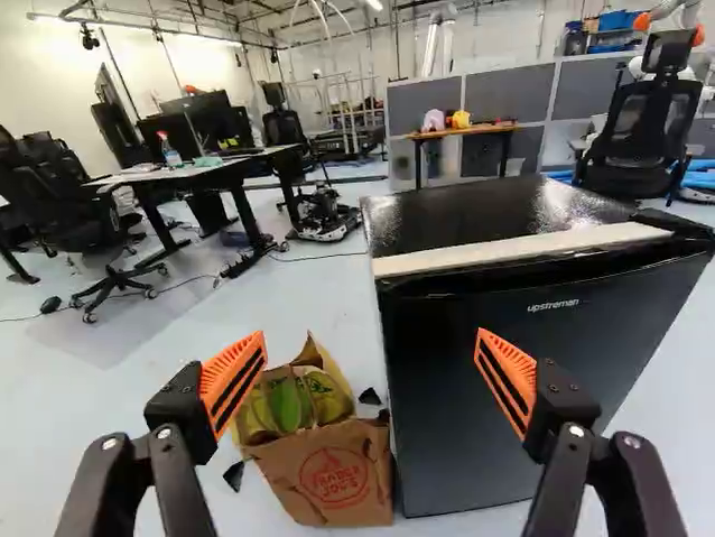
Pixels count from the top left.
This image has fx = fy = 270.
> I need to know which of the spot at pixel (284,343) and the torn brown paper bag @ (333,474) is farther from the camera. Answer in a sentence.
My answer is the spot at pixel (284,343).
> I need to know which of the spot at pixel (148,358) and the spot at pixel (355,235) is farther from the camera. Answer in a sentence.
My answer is the spot at pixel (355,235).
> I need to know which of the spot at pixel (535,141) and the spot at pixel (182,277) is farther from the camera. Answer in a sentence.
My answer is the spot at pixel (535,141).
